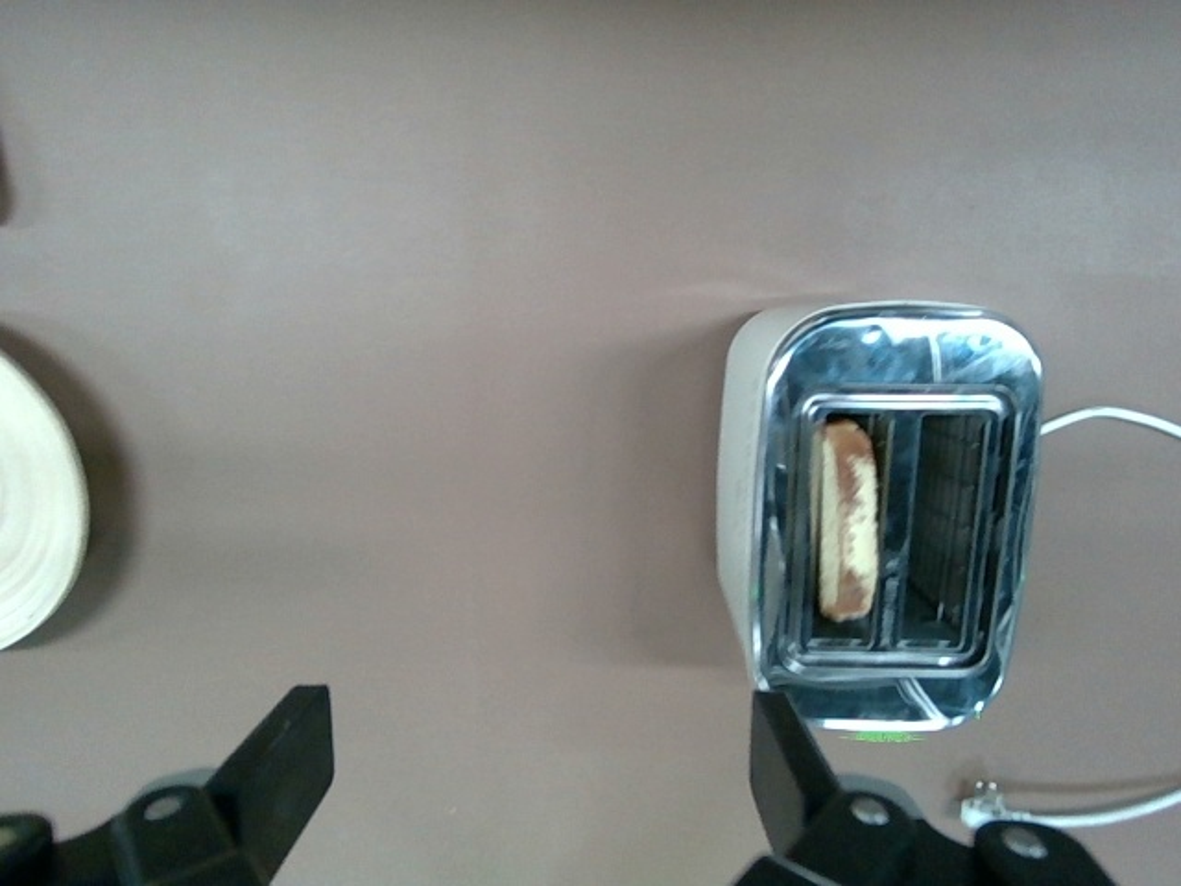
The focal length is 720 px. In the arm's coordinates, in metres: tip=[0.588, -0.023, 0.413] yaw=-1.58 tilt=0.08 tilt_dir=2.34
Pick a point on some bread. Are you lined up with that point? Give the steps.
Bread: at (846, 526)
Spot straight below the gripper: (605, 431)
Gap right in the image ≈ 0.137 m
Gap up in the image ≈ -0.026 m
Image right, in the arm's axes = (cos(yaw), sin(yaw)) = (cos(-1.58), sin(-1.58)) = (-0.009, -1.000)
Image up, in the arm's axes = (-sin(yaw), cos(yaw)) = (1.000, -0.009)
Move = gap right · image right + gap up · image up = 0.137 · (-0.009, -1.000) + (-0.026) · (1.000, -0.009) = (-0.027, -0.137) m
New position = tip + move = (0.588, -0.023) + (-0.027, -0.137) = (0.561, -0.160) m
Length of the move = √((-0.027)² + (-0.137)²) = 0.140 m
Lined up (within 0.02 m)? 0.140 ≥ 0.02, so no
